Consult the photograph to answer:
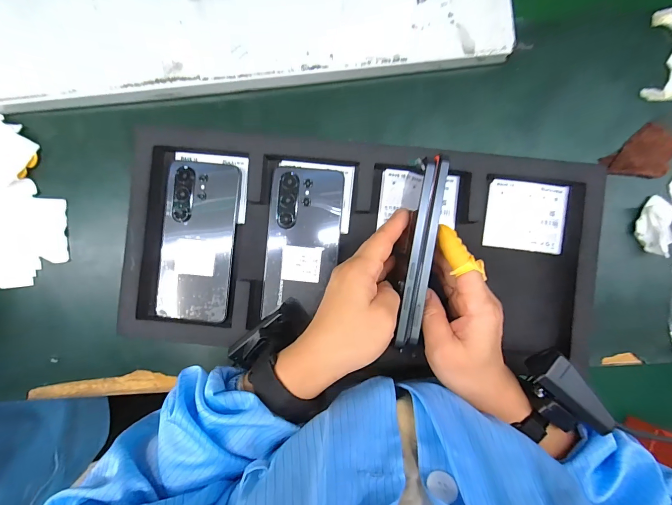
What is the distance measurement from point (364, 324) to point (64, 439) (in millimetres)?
629

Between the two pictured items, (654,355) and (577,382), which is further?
(654,355)

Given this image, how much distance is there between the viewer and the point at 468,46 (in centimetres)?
34.3

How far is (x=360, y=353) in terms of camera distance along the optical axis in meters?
0.242

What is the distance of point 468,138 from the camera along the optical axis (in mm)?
367

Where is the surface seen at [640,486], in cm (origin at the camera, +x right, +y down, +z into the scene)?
(24.4, 18.7, 26.2)

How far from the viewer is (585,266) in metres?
0.332

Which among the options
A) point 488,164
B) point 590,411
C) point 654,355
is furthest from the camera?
point 654,355

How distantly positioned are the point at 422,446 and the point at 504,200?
25.9cm

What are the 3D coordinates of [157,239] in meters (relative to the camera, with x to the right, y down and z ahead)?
(-0.192, -0.014, 0.352)

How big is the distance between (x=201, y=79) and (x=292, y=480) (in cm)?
37.9

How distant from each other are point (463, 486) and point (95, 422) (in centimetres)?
69.9

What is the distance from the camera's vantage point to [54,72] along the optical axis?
361 millimetres

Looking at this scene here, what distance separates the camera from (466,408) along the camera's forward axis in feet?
0.858

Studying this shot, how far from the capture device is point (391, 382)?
0.272 m

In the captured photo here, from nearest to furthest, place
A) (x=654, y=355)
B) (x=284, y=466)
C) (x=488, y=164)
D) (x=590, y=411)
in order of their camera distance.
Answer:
(x=284, y=466), (x=590, y=411), (x=488, y=164), (x=654, y=355)

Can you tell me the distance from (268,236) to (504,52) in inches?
12.39

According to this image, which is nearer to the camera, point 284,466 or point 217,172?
point 284,466

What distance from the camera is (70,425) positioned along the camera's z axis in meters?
0.561

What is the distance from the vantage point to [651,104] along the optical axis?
360 mm

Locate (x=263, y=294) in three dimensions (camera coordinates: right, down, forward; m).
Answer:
(-0.077, 0.045, 0.351)

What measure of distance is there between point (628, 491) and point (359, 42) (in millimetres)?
473

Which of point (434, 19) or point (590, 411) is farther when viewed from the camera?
point (434, 19)
